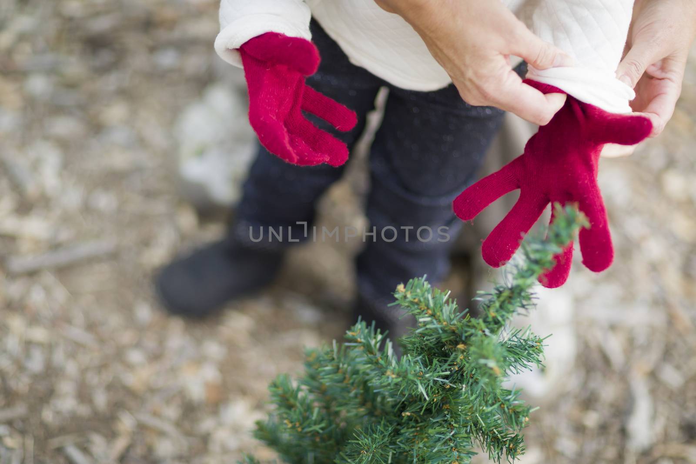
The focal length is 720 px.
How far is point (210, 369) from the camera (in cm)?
78.4
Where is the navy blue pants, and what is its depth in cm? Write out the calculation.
Pixel: (398, 173)
Endpoints: (235, 234), (500, 121)
Span in pixels = sqrt((500 - 235)^2 + (234 - 121)^2) = 288 px
Real span: about 26.0 cm
Distance from the camera = focal length * real span / span in pixels = 720 * 26.0 / 288 = 65.0 cm
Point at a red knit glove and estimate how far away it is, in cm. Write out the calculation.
Pixel: (555, 182)
Endpoints: (494, 265), (608, 112)
Span in pixels = sqrt((608 - 494)^2 + (265 - 112)^2) = 191 px
Real span: about 12.4 cm
Distance from the camera = focal length * real span / span in pixels = 720 * 12.4 / 191 = 46.7 cm
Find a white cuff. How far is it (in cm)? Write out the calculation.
Pixel: (588, 87)
Endpoints: (530, 69), (631, 99)
Span in pixels = sqrt((631 - 530)^2 + (99 - 69)^2) = 105 px
Real span: about 6.8 cm
Distance from the camera = focal length * real span / span in pixels = 720 * 6.8 / 105 = 46.6 cm
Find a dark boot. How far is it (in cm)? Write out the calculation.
Pixel: (215, 278)
Endpoints: (158, 295), (282, 255)
Span in pixels = sqrt((282 - 158)^2 + (295 - 255)^2) = 130 px
Real span: about 15.1 cm
Distance from the camera = focal length * real span / span in pixels = 720 * 15.1 / 130 = 83.6 cm
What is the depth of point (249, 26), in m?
0.458
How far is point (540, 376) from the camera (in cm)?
76.0
